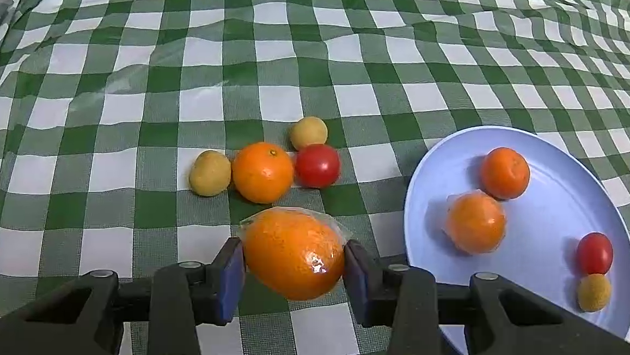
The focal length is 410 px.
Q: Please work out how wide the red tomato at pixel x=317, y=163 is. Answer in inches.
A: About 1.1 in.
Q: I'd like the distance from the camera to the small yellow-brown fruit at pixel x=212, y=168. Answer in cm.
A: About 24.1 cm.
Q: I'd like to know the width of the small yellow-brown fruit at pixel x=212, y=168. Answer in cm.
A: About 2.5 cm.
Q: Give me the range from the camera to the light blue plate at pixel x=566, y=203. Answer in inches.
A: About 10.5 in.
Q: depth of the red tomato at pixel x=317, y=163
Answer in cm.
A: About 25.5 cm.
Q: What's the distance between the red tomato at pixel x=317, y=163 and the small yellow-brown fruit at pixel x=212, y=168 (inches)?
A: About 2.6 in.
